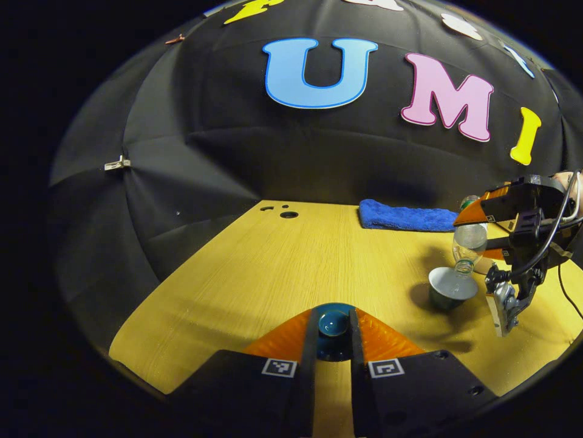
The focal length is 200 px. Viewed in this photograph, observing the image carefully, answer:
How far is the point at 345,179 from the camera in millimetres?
576

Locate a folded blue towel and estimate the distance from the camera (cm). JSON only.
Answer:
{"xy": [405, 216], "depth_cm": 50.9}

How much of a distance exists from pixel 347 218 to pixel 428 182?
315 millimetres

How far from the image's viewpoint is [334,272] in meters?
0.30

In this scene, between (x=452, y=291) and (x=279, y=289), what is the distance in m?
0.25

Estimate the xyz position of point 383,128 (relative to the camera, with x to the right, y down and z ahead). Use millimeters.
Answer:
(252, -305, 455)

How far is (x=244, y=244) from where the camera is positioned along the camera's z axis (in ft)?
1.32

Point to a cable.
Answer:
[561,283]

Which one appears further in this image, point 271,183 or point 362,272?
point 271,183

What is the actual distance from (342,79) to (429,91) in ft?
0.88

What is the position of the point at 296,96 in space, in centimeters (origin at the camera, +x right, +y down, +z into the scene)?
(-0.6, -38.2, 43.4)

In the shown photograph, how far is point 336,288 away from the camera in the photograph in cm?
26.7

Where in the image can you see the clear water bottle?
[464,266]

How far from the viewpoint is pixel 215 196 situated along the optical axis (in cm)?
64.9

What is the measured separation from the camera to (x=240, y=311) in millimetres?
224

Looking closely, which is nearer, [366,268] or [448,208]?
[366,268]

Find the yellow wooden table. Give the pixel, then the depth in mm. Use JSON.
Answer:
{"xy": [280, 261], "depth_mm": 343}

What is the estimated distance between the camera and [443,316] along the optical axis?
6.63 inches

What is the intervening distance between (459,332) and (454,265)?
0.637 feet

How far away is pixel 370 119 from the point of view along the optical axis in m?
0.45

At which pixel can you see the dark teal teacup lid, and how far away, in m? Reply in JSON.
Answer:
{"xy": [333, 322], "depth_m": 0.116}
